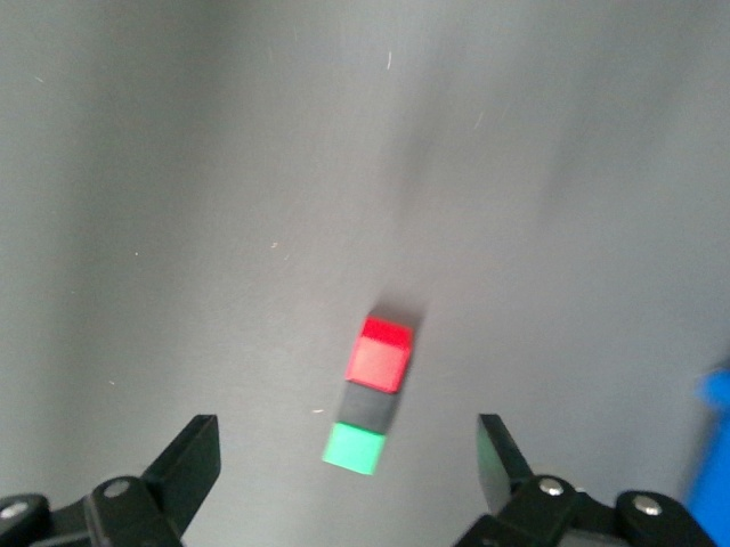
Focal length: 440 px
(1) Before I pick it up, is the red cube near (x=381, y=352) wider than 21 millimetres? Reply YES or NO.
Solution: YES
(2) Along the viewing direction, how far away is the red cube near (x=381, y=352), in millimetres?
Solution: 302 millimetres
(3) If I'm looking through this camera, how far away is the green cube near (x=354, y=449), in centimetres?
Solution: 32.9 centimetres
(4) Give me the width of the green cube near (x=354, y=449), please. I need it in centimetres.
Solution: 3.9 centimetres
